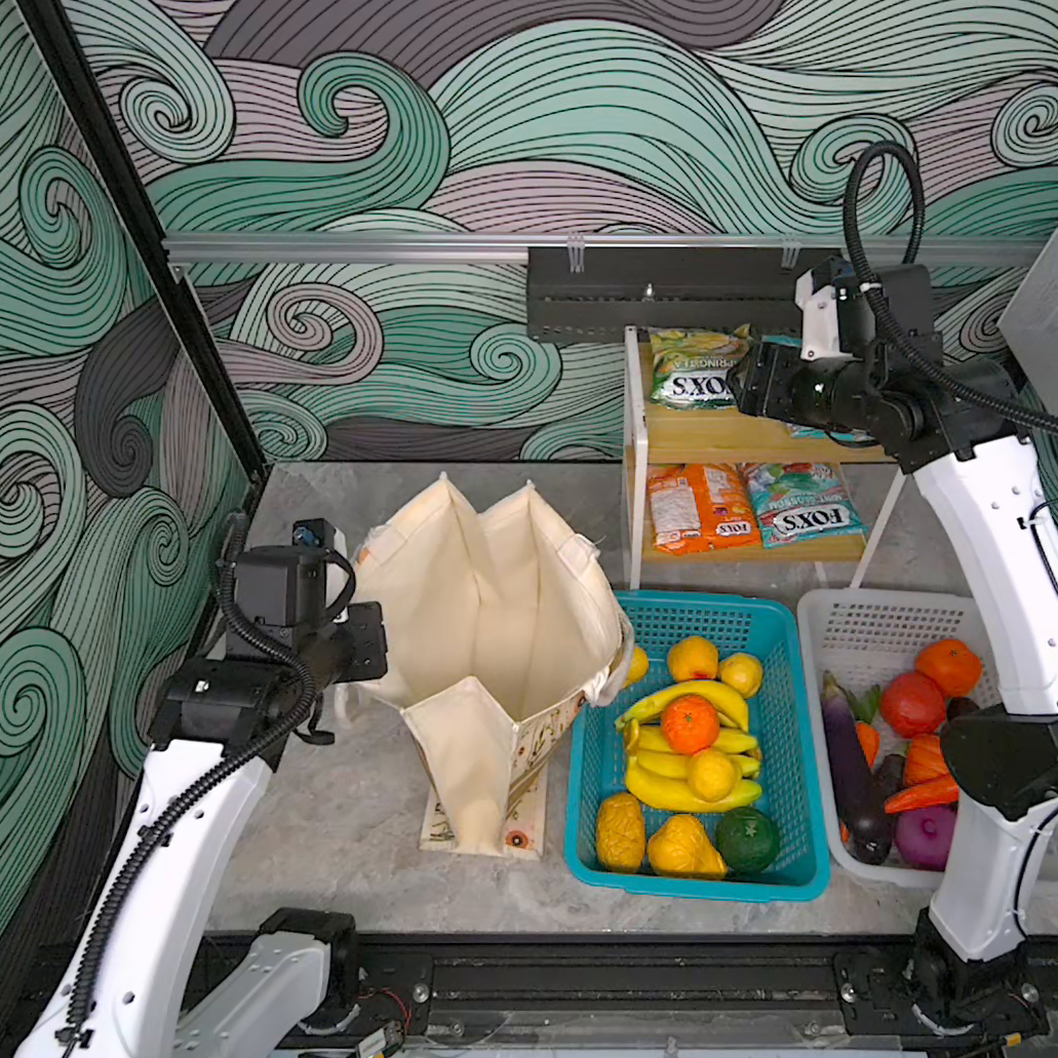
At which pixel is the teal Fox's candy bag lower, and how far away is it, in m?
(798, 504), 0.928 m
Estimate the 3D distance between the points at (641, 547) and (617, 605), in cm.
7.6
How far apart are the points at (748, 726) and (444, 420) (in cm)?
67.3
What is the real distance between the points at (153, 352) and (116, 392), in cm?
9.9
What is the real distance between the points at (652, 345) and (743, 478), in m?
0.220
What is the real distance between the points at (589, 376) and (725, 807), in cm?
64.3
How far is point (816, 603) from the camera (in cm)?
94.0
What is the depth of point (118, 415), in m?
0.916
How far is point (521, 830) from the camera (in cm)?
85.5
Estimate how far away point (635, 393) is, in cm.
81.0
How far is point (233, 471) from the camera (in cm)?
121.6
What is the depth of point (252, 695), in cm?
48.3
